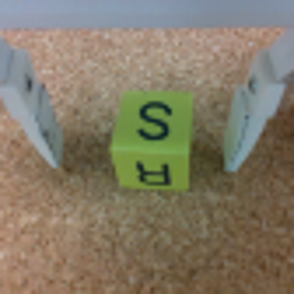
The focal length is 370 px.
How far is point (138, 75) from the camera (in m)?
0.23
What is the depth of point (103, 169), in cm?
19.0
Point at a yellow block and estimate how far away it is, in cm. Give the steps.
Pixel: (155, 141)
Edges: (152, 92), (152, 187)
Size in the image = 187 − 92 = 95 px
Actual size ≈ 4.4 cm
Distance from the camera = focal length × actual size ÷ size in the image = 370 × 4.4 ÷ 95 = 17.1 cm
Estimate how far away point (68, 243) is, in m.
0.17
